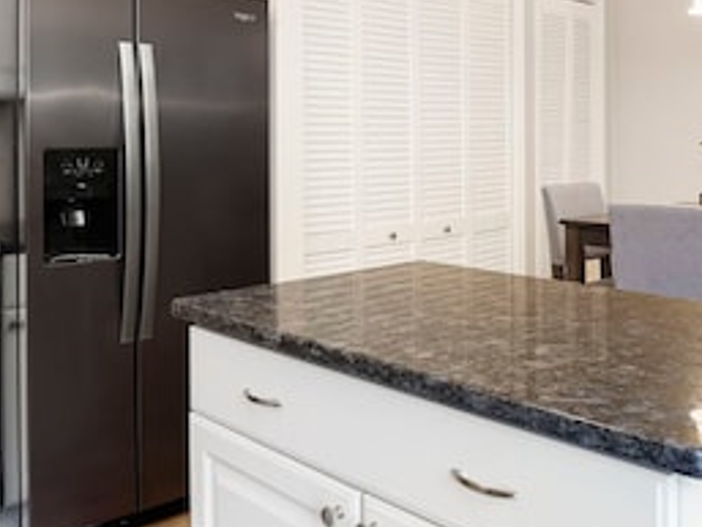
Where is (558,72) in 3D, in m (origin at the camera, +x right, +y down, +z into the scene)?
(1.18, -1.10, 4.67)

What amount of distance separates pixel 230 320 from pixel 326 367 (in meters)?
0.25

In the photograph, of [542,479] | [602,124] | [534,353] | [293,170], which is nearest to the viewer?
[542,479]

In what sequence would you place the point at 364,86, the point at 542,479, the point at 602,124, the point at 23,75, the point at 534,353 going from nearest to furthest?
the point at 542,479
the point at 534,353
the point at 23,75
the point at 364,86
the point at 602,124

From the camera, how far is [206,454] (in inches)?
62.6

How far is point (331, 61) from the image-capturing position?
3456 millimetres

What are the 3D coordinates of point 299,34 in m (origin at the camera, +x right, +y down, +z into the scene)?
(-0.20, -0.85, 2.96)

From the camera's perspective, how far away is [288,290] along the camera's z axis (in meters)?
1.75

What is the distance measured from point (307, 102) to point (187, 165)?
85 centimetres

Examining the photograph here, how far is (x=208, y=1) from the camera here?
263 cm

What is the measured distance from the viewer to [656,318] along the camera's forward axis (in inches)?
61.9

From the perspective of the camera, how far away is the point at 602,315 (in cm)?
158

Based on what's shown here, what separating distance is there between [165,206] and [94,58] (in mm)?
511

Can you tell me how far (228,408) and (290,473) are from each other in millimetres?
197

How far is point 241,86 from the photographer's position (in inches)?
108

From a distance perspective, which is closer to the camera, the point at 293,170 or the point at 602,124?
the point at 293,170

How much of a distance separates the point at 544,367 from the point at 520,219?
337cm

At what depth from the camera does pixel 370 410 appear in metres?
1.26

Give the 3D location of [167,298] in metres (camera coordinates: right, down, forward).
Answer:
(-0.59, 0.10, 2.67)

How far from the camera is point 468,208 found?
4.19m

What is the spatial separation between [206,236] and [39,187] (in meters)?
0.59

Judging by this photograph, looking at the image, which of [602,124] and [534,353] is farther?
[602,124]

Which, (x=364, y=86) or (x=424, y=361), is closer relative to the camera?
(x=424, y=361)
